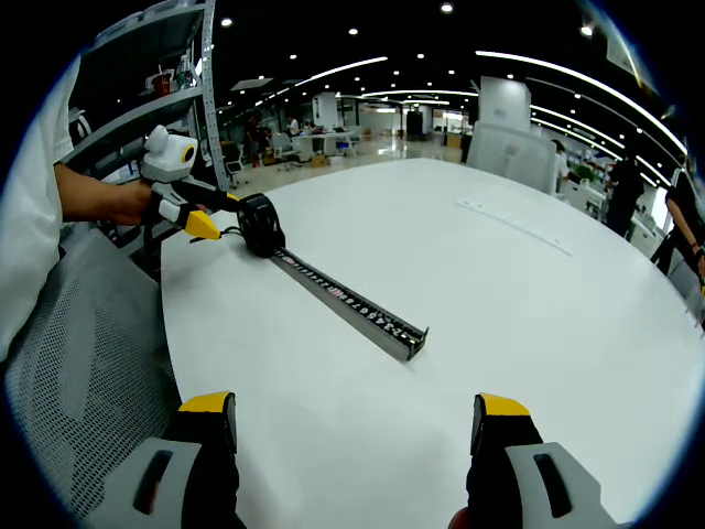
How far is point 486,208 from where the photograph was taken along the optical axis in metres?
0.42

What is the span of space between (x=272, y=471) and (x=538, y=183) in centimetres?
123.1

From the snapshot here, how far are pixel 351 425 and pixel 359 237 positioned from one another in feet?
0.83

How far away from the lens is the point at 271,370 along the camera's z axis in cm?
17.4

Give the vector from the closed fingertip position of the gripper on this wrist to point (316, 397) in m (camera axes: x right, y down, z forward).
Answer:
(-0.033, 0.026, 0.031)

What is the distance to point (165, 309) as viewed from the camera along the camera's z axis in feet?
0.79

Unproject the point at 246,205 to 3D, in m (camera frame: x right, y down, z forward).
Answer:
(-0.161, -0.108, 0.305)

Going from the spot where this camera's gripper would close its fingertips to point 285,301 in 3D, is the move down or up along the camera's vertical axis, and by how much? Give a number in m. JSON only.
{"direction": "up", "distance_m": 0.038}

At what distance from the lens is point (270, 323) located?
0.705ft

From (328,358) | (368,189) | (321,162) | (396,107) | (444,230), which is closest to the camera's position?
(328,358)

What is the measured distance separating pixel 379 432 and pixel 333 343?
87mm

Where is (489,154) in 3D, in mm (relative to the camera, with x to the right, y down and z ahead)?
(651, -605, 881)

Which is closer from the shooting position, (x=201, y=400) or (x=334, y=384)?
(x=201, y=400)

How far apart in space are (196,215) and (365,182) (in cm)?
45.0

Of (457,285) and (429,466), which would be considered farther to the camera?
(457,285)

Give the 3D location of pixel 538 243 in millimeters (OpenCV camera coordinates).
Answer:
(321, -64, 316)

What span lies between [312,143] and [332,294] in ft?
16.19

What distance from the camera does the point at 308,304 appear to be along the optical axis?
0.769 feet

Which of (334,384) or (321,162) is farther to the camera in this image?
(321,162)

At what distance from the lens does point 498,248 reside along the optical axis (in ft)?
0.99

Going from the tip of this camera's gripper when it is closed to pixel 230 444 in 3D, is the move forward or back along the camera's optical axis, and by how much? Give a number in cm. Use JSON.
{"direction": "back", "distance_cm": 5.5}

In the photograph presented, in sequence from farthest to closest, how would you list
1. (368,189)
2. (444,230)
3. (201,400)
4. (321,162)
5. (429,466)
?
(321,162)
(368,189)
(444,230)
(429,466)
(201,400)

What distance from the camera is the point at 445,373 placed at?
0.17 metres

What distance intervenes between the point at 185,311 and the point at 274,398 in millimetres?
172

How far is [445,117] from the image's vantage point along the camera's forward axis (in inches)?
181.75

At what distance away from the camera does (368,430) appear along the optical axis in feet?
0.45

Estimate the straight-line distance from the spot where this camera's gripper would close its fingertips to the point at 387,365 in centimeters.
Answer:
5.6
